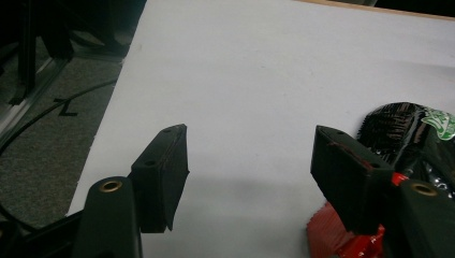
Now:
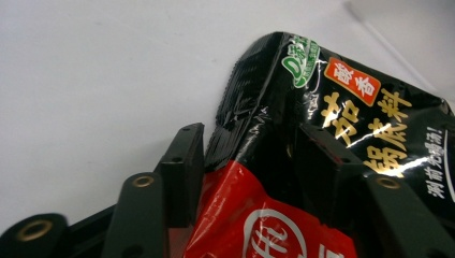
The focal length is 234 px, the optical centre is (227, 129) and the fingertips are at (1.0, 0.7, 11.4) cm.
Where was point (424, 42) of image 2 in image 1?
out of view
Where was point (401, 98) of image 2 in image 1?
out of view
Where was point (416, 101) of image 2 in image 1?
out of view
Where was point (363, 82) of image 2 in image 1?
out of view
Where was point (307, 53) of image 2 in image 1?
[447, 117]
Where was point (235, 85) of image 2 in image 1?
[370, 131]
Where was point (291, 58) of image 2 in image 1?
[430, 118]
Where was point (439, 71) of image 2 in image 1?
out of view
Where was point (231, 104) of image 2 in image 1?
[371, 144]
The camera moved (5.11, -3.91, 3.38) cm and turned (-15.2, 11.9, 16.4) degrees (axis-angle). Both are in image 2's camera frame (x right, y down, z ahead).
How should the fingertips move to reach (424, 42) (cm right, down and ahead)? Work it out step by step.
Match in image 1: out of view, so can't triangulate
Depth ≈ 16.0 cm
Right of the camera = (x - centre x) * depth / focal length = (424 - 227) * 16.0 / 234 = 13.5 cm
Down from the camera = (y - centre y) * depth / focal length = (42 - 129) * 16.0 / 234 = -5.9 cm
From the fingertips = (right, down, depth) - fingertips = (13.5, -5.9, 16.0) - (1.0, 0.7, 11.4) = (12.5, -6.6, 4.6) cm
Between the fingers? no
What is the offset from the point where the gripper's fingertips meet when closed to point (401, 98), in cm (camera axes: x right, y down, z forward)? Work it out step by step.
Match in image 1: out of view, so can't triangulate
Depth ≈ 11.5 cm
Right of the camera ≈ 8.7 cm
Down from the camera ≈ -1.5 cm
From the fingertips = (right, down, depth) - fingertips = (8.7, -1.5, 11.5) - (1.0, 0.7, 11.4) = (7.7, -2.2, 0.1) cm
Between the fingers? no
